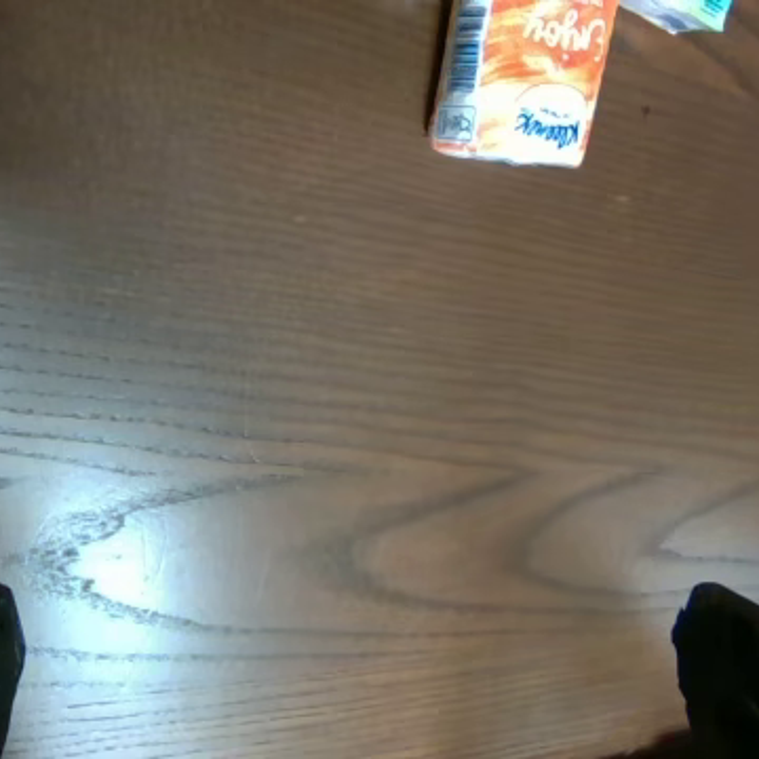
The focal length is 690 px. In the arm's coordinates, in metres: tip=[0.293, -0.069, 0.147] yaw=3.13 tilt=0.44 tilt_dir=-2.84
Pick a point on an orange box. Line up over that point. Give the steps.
Orange box: pixel (528, 45)
Where the gripper would land: (147, 339)
Gap right in the picture ≈ 0.122 m
Gap up in the picture ≈ 0.096 m
Picture right, in the arm's axes = (cos(yaw), sin(yaw)) = (cos(3.13), sin(3.13)) = (-1.000, 0.012)
Picture up, in the arm's axes = (-sin(yaw), cos(yaw)) = (-0.012, -1.000)
Move = gap right · picture right + gap up · picture up = 0.122 · (-1.000, 0.012) + 0.096 · (-0.012, -1.000) = (-0.123, -0.095) m
Goal = tip + move = (0.293, -0.069) + (-0.123, -0.095) = (0.170, -0.164) m
Length of the move = √((-0.123)² + (-0.095)²) = 0.155 m
Lined up before moving (within 0.02 m)? 0.155 ≥ 0.02, so no
